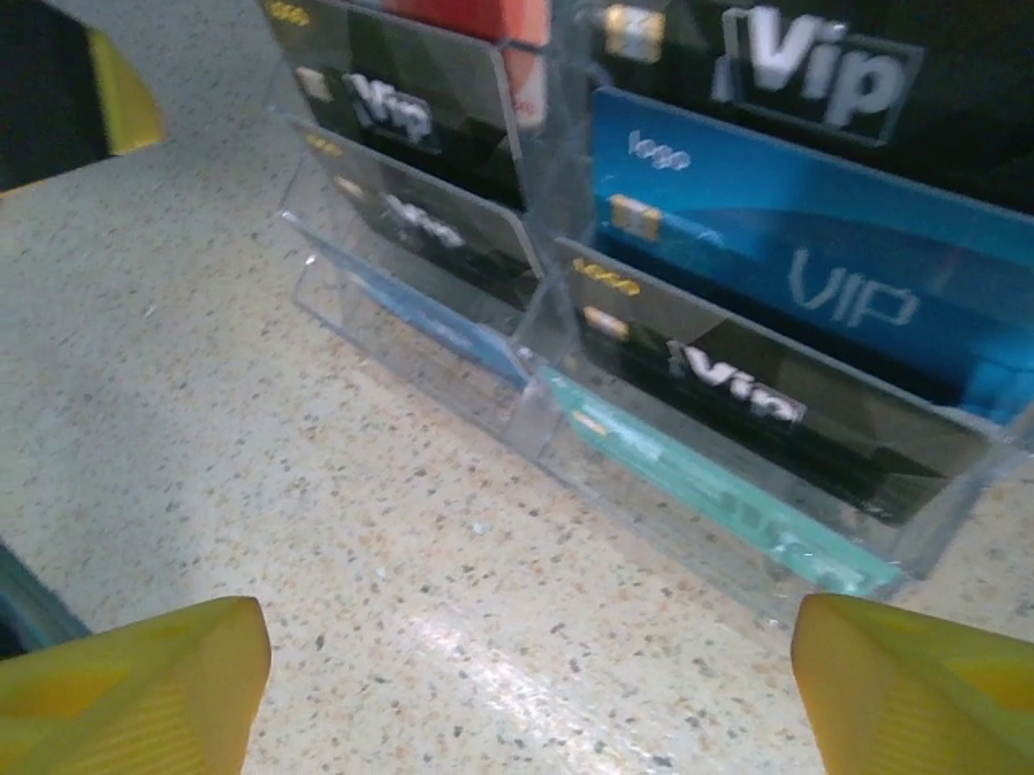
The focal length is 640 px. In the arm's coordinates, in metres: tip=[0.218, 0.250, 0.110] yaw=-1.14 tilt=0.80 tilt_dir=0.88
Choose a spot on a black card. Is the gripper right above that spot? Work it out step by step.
Black card: at (411, 89)
Going straight down, the gripper lands at: (671, 588)
Error right in the picture ≈ -0.034 m
Error up in the picture ≈ 0.115 m
Picture right, in the arm's axes = (cos(yaw), sin(yaw)) = (cos(-1.14), sin(-1.14)) = (0.418, -0.909)
Picture up, in the arm's axes = (-sin(yaw), cos(yaw)) = (0.909, 0.418)
Move = error right × picture right + error up × picture up = -0.034 × (0.418, -0.909) + 0.115 × (0.909, 0.418) = (0.090, 0.079) m
New position = tip + move = (0.218, 0.250) + (0.090, 0.079) = (0.308, 0.329) m
Length of the move = √(0.090² + 0.079²) = 0.120 m
Lined up (within 0.02 m)? 0.120 ≥ 0.02, so no
